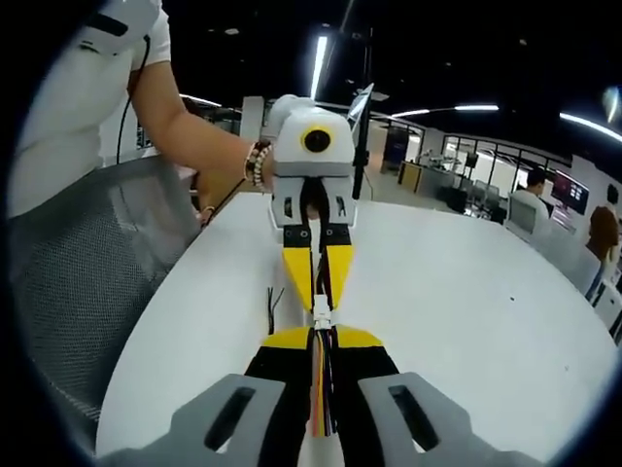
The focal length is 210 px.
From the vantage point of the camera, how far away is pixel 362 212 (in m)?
0.556

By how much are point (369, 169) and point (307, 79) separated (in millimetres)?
3142

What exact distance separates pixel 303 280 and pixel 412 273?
0.239 metres

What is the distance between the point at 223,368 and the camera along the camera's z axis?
14.3 cm

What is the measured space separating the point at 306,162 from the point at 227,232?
0.834 ft

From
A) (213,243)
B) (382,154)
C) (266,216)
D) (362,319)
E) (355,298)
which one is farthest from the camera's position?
(382,154)

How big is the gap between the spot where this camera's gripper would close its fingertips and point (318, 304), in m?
0.018

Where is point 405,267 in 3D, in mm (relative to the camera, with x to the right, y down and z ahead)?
(151, 51, 331)

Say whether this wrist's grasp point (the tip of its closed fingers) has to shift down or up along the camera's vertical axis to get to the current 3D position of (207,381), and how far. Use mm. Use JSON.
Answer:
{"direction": "down", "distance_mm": 70}

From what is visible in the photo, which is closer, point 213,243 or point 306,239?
point 306,239

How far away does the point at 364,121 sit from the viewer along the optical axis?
2.154 ft

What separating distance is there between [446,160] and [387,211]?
17.746ft

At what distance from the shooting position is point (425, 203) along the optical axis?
13.022 ft

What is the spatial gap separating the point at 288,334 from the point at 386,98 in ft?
20.386

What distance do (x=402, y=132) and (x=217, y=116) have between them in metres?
5.567

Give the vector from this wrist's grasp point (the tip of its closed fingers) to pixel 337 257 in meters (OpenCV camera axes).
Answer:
(0.003, -0.040, 0.027)

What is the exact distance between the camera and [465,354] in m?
0.167

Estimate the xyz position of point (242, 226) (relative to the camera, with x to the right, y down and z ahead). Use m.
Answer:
(-0.155, -0.023, 0.400)

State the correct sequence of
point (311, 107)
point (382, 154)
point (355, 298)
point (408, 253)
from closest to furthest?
point (311, 107), point (355, 298), point (408, 253), point (382, 154)

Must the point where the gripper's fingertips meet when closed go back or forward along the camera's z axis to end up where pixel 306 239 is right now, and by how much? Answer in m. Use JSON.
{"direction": "forward", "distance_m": 0.034}

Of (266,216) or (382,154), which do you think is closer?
(266,216)

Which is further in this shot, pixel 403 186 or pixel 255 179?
pixel 403 186

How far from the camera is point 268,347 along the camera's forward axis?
3.18 inches

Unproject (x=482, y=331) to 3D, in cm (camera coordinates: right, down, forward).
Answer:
(22.8, 13.0, 19.5)

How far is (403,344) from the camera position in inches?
7.42

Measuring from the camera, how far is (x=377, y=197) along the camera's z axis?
372.6cm

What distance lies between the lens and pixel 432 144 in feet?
17.218
